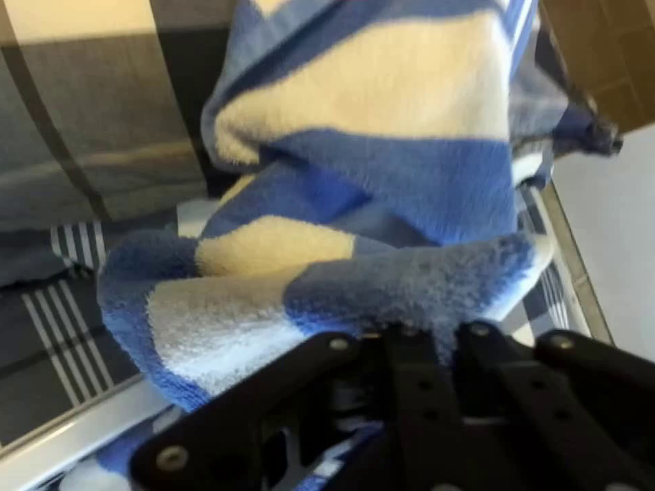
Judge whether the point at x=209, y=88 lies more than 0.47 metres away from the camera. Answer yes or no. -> No.
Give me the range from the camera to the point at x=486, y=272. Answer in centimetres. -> Approximately 12.9 centimetres.
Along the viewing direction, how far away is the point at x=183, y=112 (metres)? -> Approximately 0.318 metres.
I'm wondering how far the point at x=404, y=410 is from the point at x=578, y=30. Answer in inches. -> Approximately 67.5 inches.
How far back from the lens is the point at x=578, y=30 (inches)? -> Approximately 58.7 inches.
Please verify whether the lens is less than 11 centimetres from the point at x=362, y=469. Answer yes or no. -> Yes.
